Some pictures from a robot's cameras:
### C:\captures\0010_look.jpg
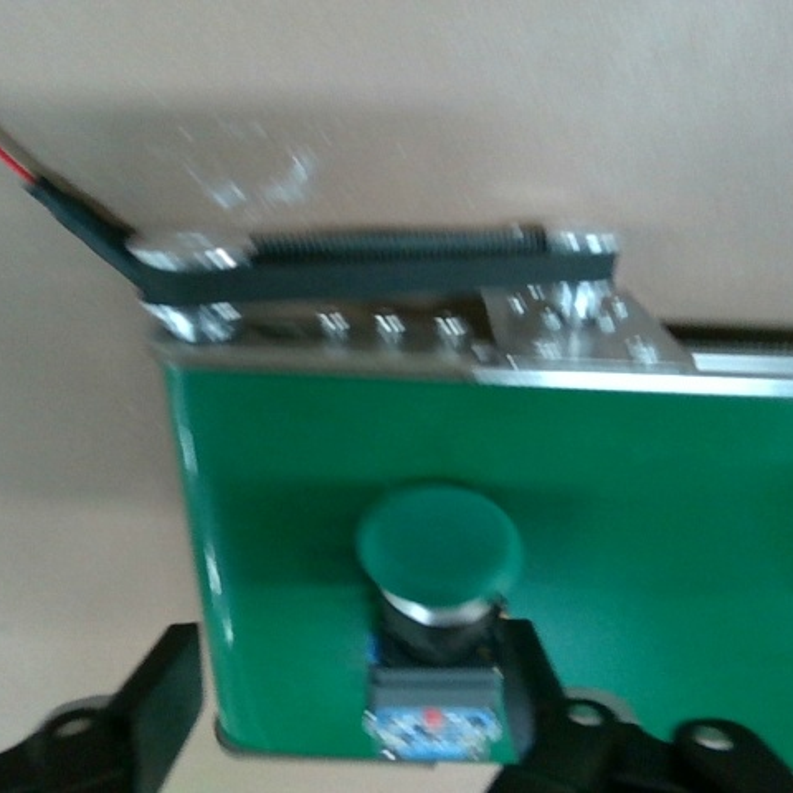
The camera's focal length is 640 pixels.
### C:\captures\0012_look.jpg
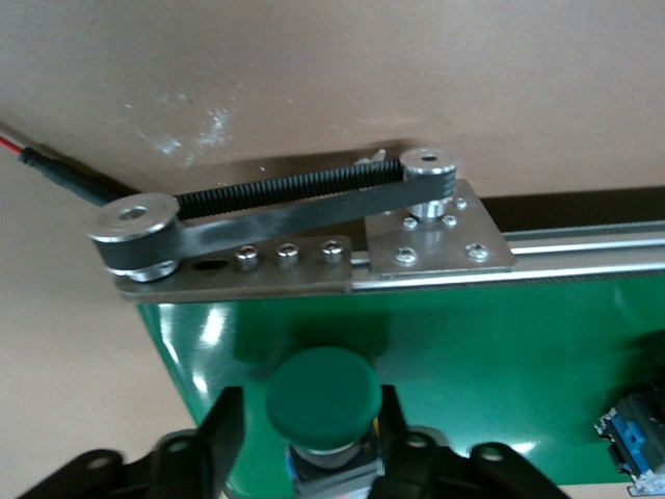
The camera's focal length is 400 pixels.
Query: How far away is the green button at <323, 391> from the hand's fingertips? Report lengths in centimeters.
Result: 3.5 centimeters from the fingertips.
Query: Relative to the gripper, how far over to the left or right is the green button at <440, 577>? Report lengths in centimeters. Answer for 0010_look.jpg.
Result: Estimate: 2.2 centimeters right.
